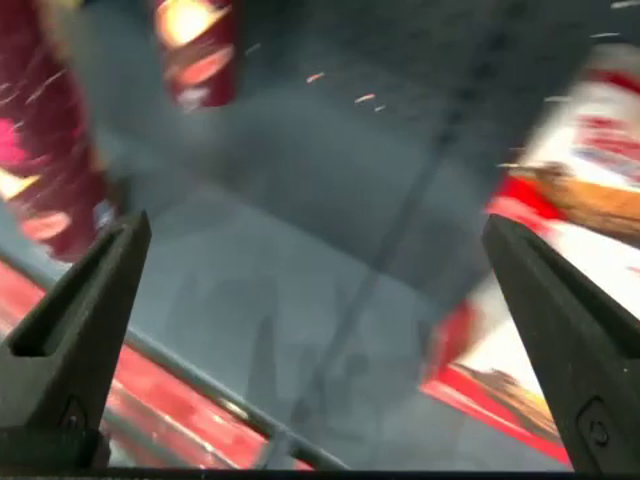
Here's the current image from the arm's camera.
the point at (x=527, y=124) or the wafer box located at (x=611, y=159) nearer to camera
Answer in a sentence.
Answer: The wafer box located at (x=611, y=159) is nearer the lens.
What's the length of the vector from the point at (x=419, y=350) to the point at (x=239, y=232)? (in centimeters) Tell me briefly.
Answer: ~15.7 cm
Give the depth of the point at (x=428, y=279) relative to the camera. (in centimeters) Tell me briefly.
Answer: Around 34.4 cm.
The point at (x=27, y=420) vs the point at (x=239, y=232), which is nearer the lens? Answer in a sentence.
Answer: The point at (x=27, y=420) is closer to the camera.
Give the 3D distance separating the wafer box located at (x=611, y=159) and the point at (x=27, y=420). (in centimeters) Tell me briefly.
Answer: About 34.8 cm apart.
